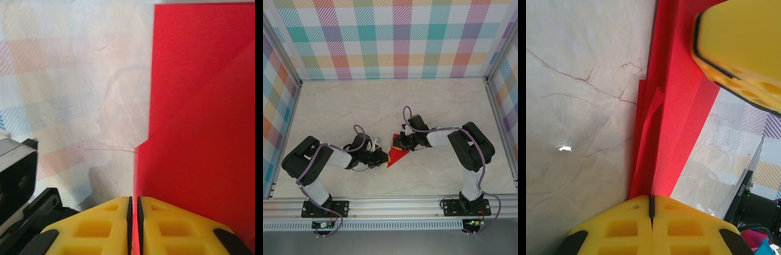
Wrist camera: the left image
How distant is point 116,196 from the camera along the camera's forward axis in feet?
0.456

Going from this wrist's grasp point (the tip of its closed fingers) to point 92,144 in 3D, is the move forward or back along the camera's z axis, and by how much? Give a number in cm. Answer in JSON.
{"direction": "forward", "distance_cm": 5.2}

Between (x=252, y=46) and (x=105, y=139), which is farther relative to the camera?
(x=105, y=139)

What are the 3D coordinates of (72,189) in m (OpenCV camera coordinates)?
(-0.058, 0.065, 0.219)

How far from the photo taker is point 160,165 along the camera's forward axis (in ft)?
0.276

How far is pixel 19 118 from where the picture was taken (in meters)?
0.336

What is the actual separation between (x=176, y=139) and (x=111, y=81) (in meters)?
0.048

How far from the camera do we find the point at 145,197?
85mm

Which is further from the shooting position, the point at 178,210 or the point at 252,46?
the point at 178,210

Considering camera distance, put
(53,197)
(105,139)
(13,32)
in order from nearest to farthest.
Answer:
(105,139) → (53,197) → (13,32)

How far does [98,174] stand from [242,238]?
10.6 centimetres

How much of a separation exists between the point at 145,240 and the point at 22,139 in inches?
14.88

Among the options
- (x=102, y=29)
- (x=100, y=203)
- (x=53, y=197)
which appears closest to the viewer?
(x=102, y=29)

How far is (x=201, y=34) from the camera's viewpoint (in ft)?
0.192

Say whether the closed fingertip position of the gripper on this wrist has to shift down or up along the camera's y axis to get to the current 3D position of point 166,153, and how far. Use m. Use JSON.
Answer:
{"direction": "up", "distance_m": 0.026}

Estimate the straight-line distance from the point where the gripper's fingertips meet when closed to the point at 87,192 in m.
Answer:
0.101

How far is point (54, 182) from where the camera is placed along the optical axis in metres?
0.276

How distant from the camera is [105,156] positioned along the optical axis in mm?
135

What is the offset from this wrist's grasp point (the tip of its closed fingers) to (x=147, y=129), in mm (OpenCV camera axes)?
(6, -34, 1)

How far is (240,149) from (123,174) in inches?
3.03

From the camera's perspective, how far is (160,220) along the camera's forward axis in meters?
0.068

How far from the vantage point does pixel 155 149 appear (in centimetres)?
8.5

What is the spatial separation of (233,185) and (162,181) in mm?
30

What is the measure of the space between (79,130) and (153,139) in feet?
0.285

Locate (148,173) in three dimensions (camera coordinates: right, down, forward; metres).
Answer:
(0.009, 0.020, 0.091)

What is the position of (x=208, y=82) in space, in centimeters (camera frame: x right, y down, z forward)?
(2.4, -1.3, 6.0)

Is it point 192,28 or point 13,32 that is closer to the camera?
point 192,28
